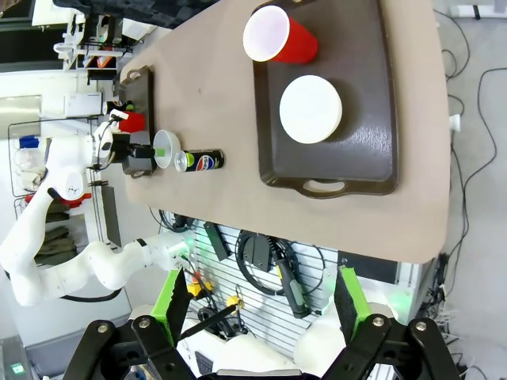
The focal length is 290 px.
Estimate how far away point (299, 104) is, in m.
0.460
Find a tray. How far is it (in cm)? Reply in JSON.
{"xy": [358, 157], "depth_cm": 46.8}
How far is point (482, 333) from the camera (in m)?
1.003
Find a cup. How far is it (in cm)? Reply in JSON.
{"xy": [273, 37], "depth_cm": 43.9}
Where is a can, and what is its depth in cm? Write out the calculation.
Pixel: (211, 158)
Endpoints: (199, 150), (200, 170)
Apparent size = √((200 − 199)² + (170 − 150)²) = 20 px
Real size ≈ 4.5 cm
Distance from the camera = focal length × real size ÷ apparent size = 290 × 4.5 ÷ 20 = 65.2 cm
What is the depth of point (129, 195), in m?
1.176
